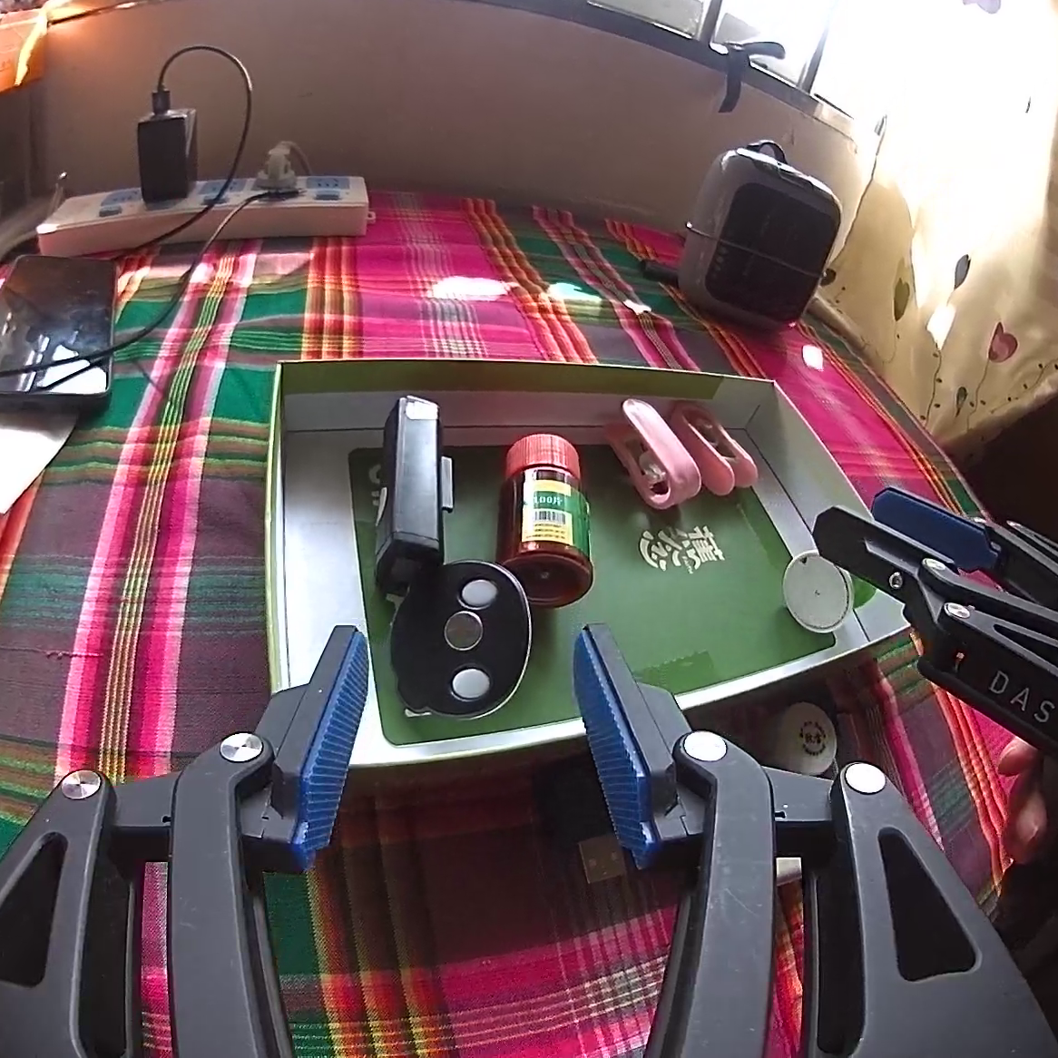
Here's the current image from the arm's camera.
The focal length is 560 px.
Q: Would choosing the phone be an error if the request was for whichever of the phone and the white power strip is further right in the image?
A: yes
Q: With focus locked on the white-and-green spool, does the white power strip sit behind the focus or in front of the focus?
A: behind the focus
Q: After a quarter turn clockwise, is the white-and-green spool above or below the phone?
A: below
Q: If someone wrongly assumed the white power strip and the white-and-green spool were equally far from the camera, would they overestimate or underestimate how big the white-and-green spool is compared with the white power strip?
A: overestimate
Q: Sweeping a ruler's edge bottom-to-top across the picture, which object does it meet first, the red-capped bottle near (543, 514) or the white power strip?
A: the red-capped bottle
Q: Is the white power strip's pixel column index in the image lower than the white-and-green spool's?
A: yes
